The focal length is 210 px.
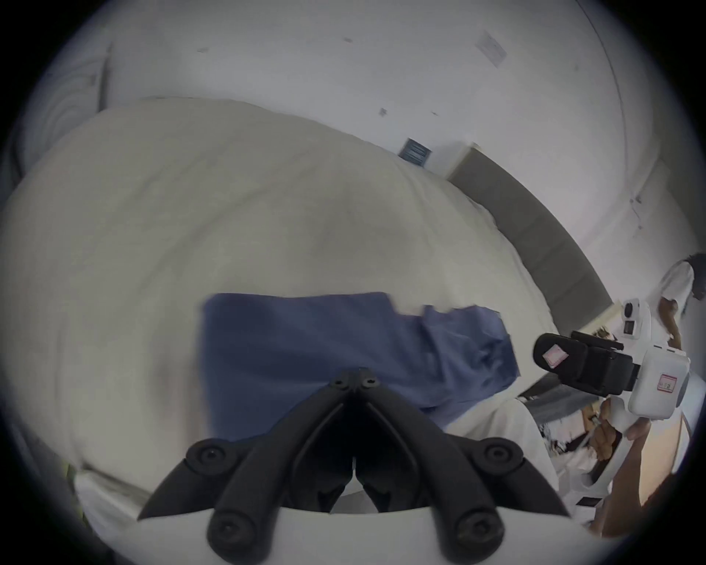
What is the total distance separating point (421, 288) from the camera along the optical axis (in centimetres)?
33.0

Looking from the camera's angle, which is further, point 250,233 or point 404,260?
point 404,260

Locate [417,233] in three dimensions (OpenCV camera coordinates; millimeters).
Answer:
(142, -109, 437)

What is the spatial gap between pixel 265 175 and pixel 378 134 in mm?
947

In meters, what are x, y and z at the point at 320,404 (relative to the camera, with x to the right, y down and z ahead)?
(-0.013, 0.049, 0.076)

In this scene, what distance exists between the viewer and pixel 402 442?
54 mm

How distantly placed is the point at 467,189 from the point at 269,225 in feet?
3.857

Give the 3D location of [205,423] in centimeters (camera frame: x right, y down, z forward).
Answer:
(-11.2, 10.7, 11.0)

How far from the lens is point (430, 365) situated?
224mm

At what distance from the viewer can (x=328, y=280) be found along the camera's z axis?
0.824 ft

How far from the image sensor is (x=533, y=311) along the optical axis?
0.560 m

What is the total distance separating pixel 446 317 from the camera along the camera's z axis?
29.2cm

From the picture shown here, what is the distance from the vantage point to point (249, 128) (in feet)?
1.381

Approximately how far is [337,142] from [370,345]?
0.698 metres

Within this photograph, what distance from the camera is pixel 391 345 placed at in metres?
0.226

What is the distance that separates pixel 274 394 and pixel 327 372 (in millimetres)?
52

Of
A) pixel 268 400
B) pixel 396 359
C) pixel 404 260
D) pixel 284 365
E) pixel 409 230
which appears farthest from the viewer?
pixel 409 230

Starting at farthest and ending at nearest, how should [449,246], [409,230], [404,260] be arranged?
[449,246], [409,230], [404,260]

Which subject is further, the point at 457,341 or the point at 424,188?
the point at 424,188

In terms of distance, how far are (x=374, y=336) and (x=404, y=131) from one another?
1.207 metres

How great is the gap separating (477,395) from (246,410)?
0.864 ft

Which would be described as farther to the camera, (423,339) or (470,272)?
(470,272)

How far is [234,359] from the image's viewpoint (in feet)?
0.491
